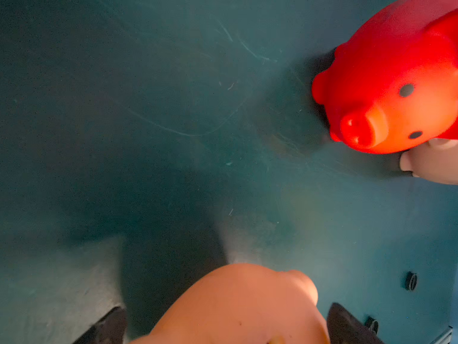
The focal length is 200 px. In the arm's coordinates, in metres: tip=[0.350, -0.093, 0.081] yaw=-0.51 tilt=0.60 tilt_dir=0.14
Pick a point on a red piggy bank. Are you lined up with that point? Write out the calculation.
Red piggy bank: pixel (394, 93)
Going straight down, the gripper lands at: (225, 302)
Gap right in the picture ≈ 0.130 m
Gap up in the picture ≈ 0.106 m
Picture right, in the arm's axes = (cos(yaw), sin(yaw)) = (cos(-0.51), sin(-0.51)) = (0.873, -0.488)
Picture up, in the arm's axes = (-sin(yaw), cos(yaw)) = (0.488, 0.873)
Move = gap right × picture right + gap up × picture up = 0.130 × (0.873, -0.488) + 0.106 × (0.488, 0.873) = (0.165, 0.029) m
New position = tip + move = (0.350, -0.093) + (0.165, 0.029) = (0.515, -0.064) m
Length of the move = √(0.165² + 0.029²) = 0.168 m
Lined up (within 0.02 m)? 0.168 ≥ 0.02, so no
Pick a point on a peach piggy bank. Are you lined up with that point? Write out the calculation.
Peach piggy bank: pixel (444, 161)
Going straight down, the gripper lands at: (225, 302)
Gap right in the picture ≈ 0.325 m
Gap up in the picture ≈ 0.063 m
Picture right, in the arm's axes = (cos(yaw), sin(yaw)) = (cos(-0.51), sin(-0.51)) = (0.873, -0.488)
Picture up, in the arm's axes = (-sin(yaw), cos(yaw)) = (0.488, 0.873)
Move = gap right × picture right + gap up × picture up = 0.325 × (0.873, -0.488) + 0.063 × (0.488, 0.873) = (0.314, -0.104) m
New position = tip + move = (0.350, -0.093) + (0.314, -0.104) = (0.664, -0.197) m
Length of the move = √(0.314² + (-0.104)²) = 0.331 m
Lined up (within 0.02 m)? 0.331 ≥ 0.02, so no
